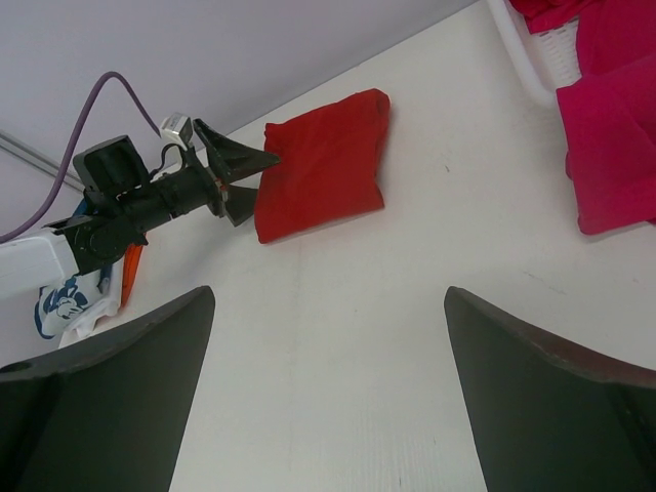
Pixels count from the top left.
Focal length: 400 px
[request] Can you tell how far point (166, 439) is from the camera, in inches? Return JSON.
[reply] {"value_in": 4.3}
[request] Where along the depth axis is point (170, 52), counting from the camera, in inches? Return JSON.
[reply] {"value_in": 27.6}
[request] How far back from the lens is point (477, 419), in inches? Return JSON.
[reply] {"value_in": 4.7}
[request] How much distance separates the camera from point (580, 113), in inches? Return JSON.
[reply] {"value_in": 11.8}
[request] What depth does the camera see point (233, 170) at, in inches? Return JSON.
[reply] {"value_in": 20.2}
